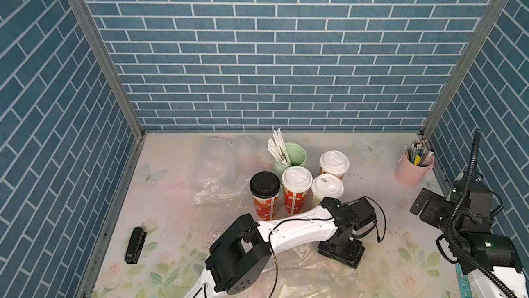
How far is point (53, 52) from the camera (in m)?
0.784
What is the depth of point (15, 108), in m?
0.657
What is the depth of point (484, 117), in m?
0.941
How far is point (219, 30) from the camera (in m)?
0.944
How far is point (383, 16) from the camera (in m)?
0.907
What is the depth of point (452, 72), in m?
1.061
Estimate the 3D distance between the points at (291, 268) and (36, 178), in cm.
68.7
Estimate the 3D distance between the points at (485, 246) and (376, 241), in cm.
45.8
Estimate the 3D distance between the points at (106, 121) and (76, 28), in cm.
29.7
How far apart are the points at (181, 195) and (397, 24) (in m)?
0.887
